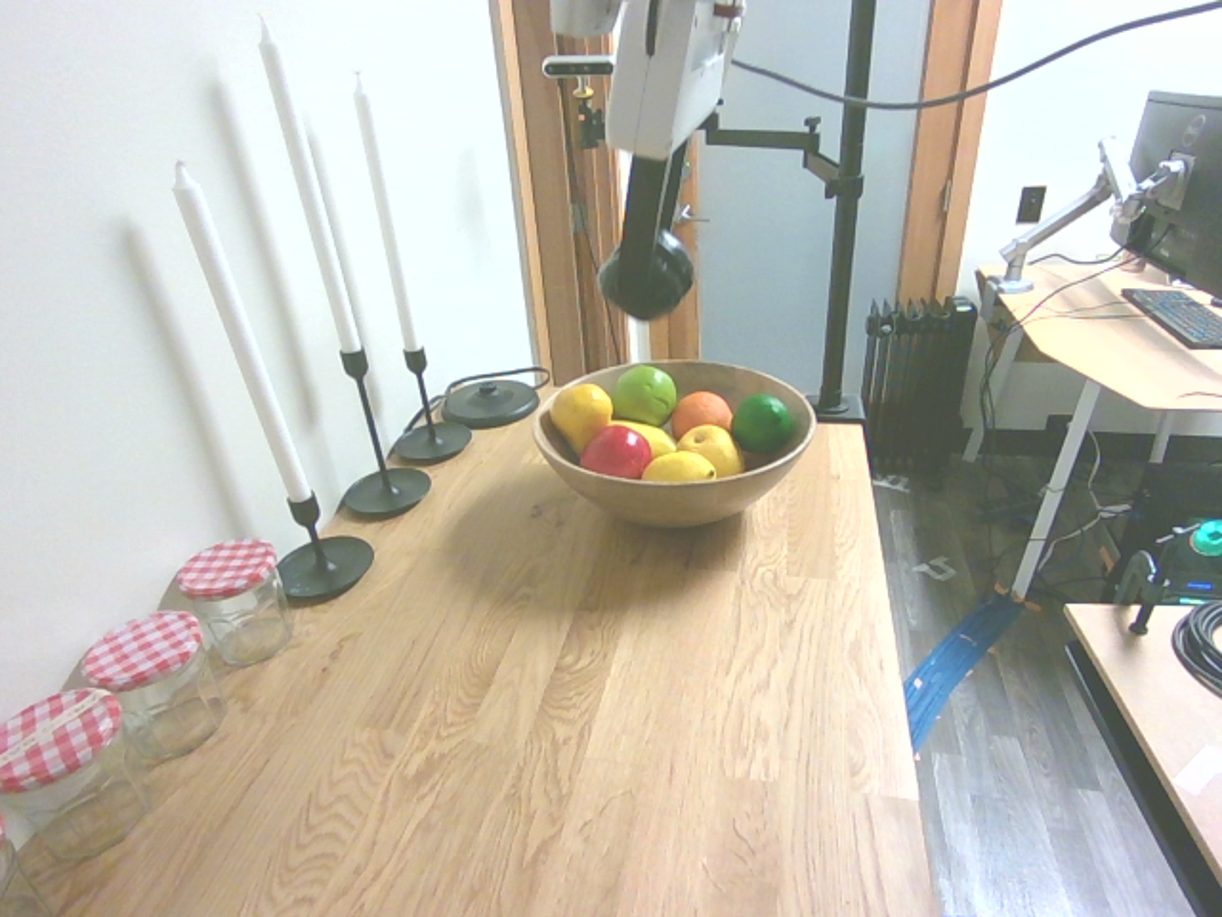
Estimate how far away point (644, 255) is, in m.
0.463
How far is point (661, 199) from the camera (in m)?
0.437
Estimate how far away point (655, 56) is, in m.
0.349
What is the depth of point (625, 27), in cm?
35.1
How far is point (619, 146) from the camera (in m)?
0.371
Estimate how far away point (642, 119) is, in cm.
36.3
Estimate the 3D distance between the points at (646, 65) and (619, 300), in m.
0.161
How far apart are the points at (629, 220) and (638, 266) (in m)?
0.030
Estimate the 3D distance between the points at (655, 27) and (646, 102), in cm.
3.2
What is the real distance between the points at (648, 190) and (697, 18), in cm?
9.7
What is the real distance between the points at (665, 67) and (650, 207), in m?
0.096
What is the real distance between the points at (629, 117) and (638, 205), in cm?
8.0
